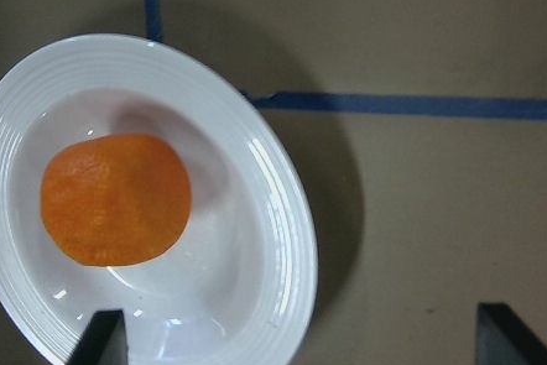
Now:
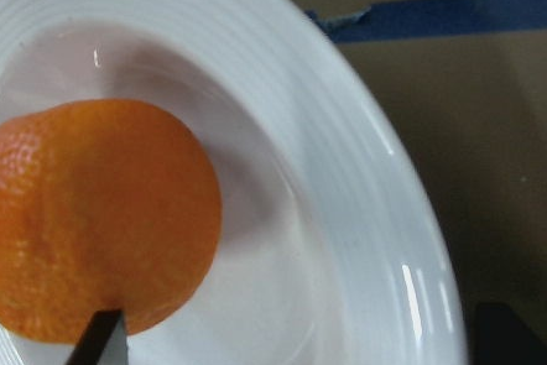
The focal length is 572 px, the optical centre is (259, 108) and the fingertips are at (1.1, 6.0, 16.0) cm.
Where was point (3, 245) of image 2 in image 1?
[93, 213]
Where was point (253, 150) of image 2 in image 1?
[209, 161]
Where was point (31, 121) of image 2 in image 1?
[102, 148]
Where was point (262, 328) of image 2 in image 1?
[207, 260]
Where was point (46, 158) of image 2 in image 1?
[119, 170]
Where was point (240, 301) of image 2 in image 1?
[194, 245]
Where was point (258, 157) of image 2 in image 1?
[211, 165]
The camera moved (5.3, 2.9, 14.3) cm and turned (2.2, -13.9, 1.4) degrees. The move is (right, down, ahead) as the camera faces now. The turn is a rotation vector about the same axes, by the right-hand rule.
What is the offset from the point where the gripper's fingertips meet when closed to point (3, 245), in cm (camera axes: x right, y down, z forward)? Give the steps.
Match in image 1: (93, 213)
Lens distortion: small
With the camera's turn undone = (93, 213) rotated by (-2.2, 13.9, -1.4) degrees = (238, 234)
Shift in x = 238 - 3 = 235 px
Pixels from centre = 238 - 259 = -21 px
Depth = (focal length × move right - pixels from centre × move ahead) / shift = (572 × 5.3 - (-21) × 14.3) / 235 = (3031.6 - (-300.3)) / 235 = 3331.9 / 235 = 14.2 cm
Right of the camera = (x - centre x) × depth / focal length = (3 - 259) × 14.2 / 572 = -6.4 cm
Down from the camera = (y - centre y) × depth / focal length = (245 - 108) × 14.2 / 572 = 3.4 cm
Offset = (right, down, depth) - fingertips = (-6.4, 3.4, 14.2) - (1.1, 6.0, 16.0) = (-7.5, -2.6, -1.8) cm
Between the fingers? no
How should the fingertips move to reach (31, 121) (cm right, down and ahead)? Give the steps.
Match in image 1: (102, 148)
Lens distortion: small
With the camera's turn undone = (102, 148) rotated by (-2.2, 13.9, -1.4) degrees = (245, 170)
Shift in x = 245 - 31 = 214 px
Pixels from centre = 245 - 259 = -14 px
Depth = (focal length × move right - pixels from centre × move ahead) / shift = (572 × 5.3 - (-14) × 14.3) / 214 = (3031.6 - (-200.2)) / 214 = 3231.8 / 214 = 15.1 cm
Right of the camera = (x - centre x) × depth / focal length = (31 - 259) × 15.1 / 572 = -6.0 cm
Down from the camera = (y - centre y) × depth / focal length = (121 - 108) × 15.1 / 572 = 0.3 cm
Offset = (right, down, depth) - fingertips = (-6.0, 0.3, 15.1) - (1.1, 6.0, 16.0) = (-7.1, -5.7, -0.9) cm
Between the fingers? no
